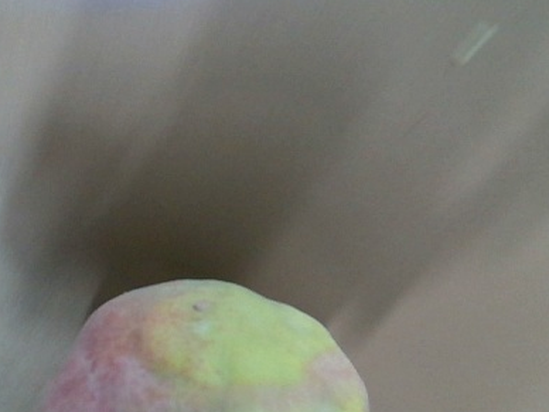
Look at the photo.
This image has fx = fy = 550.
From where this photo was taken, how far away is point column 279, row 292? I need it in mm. 162
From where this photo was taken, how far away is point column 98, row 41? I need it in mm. 125
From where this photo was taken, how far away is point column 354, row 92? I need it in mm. 142
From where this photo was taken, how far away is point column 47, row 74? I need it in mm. 126
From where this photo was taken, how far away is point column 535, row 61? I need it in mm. 147
